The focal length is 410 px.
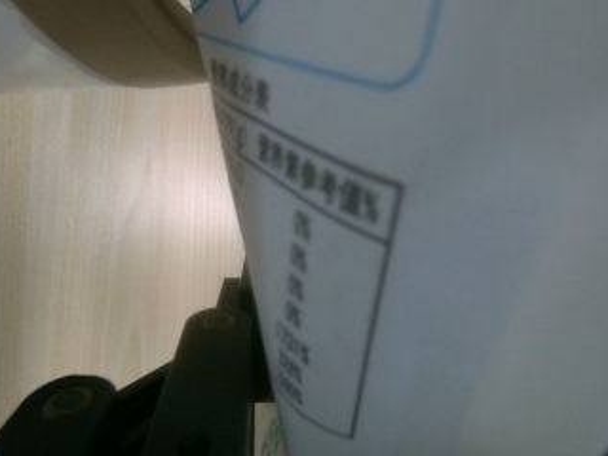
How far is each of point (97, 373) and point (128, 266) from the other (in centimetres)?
4.9

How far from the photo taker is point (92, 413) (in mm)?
62

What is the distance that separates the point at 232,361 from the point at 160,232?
162mm

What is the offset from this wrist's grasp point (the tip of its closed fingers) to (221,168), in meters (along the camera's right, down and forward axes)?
(-0.061, -0.048, 0.174)

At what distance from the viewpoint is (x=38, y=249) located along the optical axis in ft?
0.473

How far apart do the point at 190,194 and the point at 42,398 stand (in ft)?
0.628

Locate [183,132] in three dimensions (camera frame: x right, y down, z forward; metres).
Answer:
(-0.070, -0.055, 0.235)

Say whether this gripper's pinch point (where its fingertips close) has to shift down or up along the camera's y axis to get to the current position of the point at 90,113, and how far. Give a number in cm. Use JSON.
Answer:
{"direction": "up", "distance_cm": 5.3}

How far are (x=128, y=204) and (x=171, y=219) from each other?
0.039 m

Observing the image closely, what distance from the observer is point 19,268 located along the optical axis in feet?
0.450

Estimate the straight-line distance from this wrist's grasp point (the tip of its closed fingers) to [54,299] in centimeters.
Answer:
10.8

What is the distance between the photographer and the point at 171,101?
0.222 metres

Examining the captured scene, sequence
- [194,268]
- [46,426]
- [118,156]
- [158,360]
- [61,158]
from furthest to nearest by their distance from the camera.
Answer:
[194,268], [158,360], [118,156], [61,158], [46,426]

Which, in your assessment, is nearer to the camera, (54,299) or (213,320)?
(213,320)

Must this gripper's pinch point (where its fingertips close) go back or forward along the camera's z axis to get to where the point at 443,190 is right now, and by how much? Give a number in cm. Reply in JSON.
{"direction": "back", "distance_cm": 6.6}

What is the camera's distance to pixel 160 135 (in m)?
0.213

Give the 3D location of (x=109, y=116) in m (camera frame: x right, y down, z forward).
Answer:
(-0.085, -0.048, 0.175)

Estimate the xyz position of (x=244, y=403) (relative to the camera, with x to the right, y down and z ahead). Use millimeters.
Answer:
(-9, 27, 62)

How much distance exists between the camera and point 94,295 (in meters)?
0.173

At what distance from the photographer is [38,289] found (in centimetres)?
14.5

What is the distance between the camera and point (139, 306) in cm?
20.4

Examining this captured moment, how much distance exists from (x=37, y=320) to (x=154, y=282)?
74mm

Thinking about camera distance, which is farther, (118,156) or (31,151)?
(118,156)

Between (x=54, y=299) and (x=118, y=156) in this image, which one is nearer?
(x=54, y=299)

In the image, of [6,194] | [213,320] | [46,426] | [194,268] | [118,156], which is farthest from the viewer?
[194,268]

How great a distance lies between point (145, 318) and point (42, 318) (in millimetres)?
65

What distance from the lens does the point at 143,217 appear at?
0.203 metres
